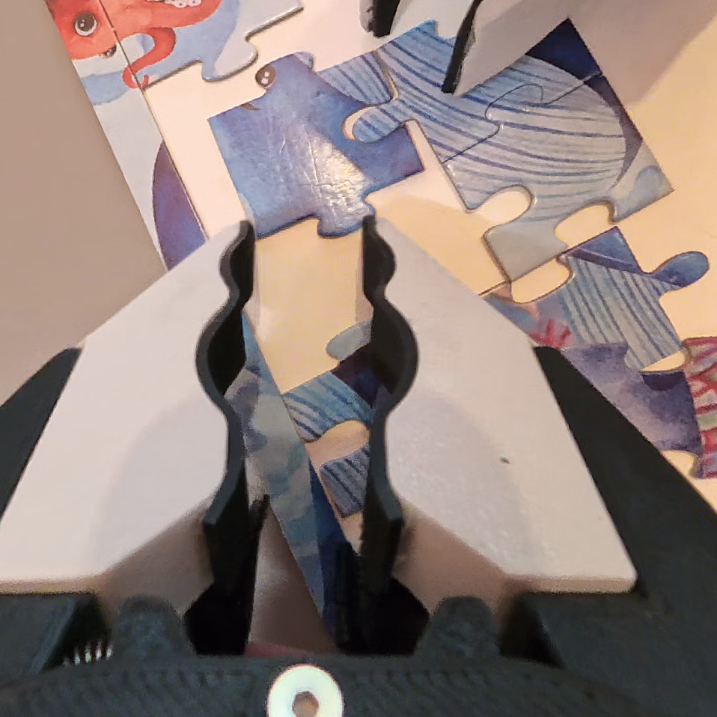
Q1. Where along the depth axis is point (553, 245), counting from the camera in millimeters? Roughly is fine.
A1. 154 mm

Q2. Can you see whether point (390, 446) or point (55, 176) is farther from the camera?
A2. point (55, 176)

Q3. closest to cam between point (597, 611) and point (419, 292)?
A3. point (597, 611)

Q4. Depth check: is point (400, 302) in front of point (399, 483) from the camera's point of view? (Y/N)
A4. N

Q5. What's the as-the-crow-flies distance from point (400, 302) to point (419, 292) in millimeters? Roughly is fine.
A5. 5 mm

Q6. Can you estimate how far point (597, 611) is from point (399, 483) in millimeters? Roughly is fine.
A6. 23 mm

